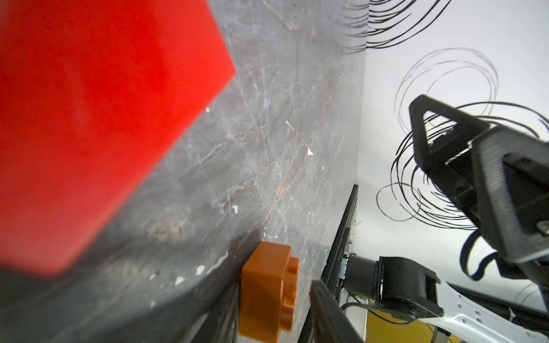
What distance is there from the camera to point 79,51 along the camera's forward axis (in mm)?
39

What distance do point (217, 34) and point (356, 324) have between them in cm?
67.6

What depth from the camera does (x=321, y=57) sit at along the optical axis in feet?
0.597

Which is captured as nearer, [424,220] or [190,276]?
[190,276]

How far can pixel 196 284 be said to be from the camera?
3.04 inches

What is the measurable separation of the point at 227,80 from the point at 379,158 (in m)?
0.604

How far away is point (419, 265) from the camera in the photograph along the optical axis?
1.113ft

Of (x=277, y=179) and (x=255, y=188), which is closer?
(x=255, y=188)

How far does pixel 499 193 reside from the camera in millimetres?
122

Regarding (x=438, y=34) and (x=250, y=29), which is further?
(x=438, y=34)

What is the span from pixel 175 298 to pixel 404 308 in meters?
0.384

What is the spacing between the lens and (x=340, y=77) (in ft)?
0.878

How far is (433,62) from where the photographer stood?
46.0 cm

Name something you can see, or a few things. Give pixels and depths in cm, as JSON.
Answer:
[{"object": "small orange brick", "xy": [267, 288], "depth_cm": 8.3}]

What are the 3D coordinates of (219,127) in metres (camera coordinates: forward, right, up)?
(0.077, -0.022, 0.017)

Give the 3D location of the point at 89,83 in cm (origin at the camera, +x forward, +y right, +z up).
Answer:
(4.1, -3.9, 1.8)

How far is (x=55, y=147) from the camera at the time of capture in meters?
0.038

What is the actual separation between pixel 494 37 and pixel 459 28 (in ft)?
0.222
